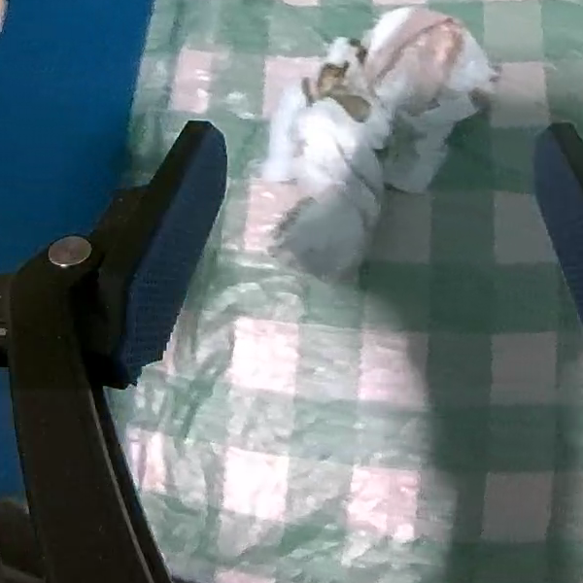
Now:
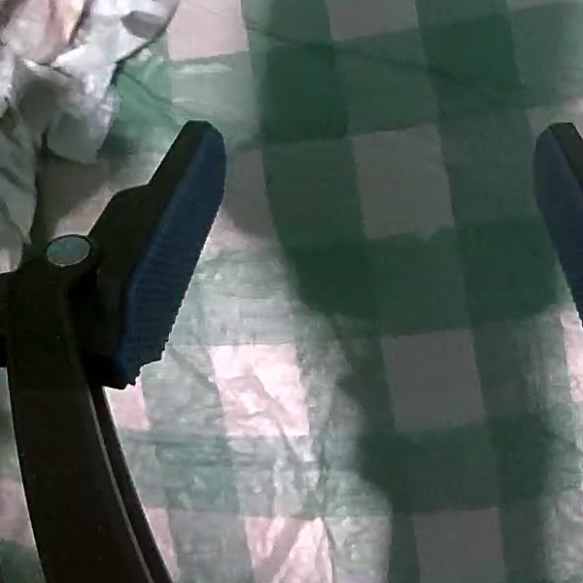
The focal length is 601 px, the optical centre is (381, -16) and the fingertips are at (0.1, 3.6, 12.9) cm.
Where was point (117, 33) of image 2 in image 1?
[462, 103]
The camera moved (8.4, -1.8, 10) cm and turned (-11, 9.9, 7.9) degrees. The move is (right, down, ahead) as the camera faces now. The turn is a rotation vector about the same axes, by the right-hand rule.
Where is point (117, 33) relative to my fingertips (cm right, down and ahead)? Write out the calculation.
In image 1: (462, 103)
Lens distortion: too large to triangulate
Depth ≈ 19.7 cm
Right of the camera ≈ -9.3 cm
Down from the camera ≈ 1.7 cm
From the fingertips = (right, down, depth) - fingertips = (-9.3, 1.7, 19.7) - (0.1, 3.6, 12.9) = (-9.4, -1.9, 6.8) cm
Between the fingers? no
